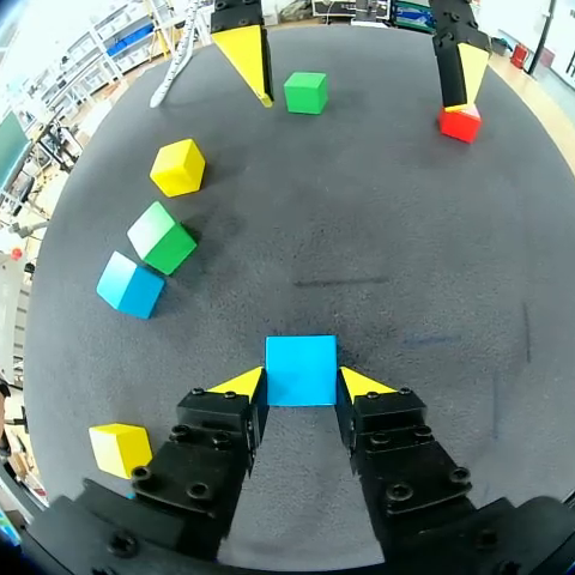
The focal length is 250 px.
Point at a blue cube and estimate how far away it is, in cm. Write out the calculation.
Pixel: (301, 362)
Edges: (266, 370), (336, 370)
Apparent size = 336 - 266 = 70 px
True size ~ 2.8 cm
Distance = focal length * true size / apparent size = 250 * 2.8 / 70 = 10.0 cm
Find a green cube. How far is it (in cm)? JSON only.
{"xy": [163, 244], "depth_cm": 13.0}
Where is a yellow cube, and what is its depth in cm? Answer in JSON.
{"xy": [179, 164], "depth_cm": 14.4}
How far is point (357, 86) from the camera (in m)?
0.202
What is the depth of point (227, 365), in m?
0.130
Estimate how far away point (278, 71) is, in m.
0.225
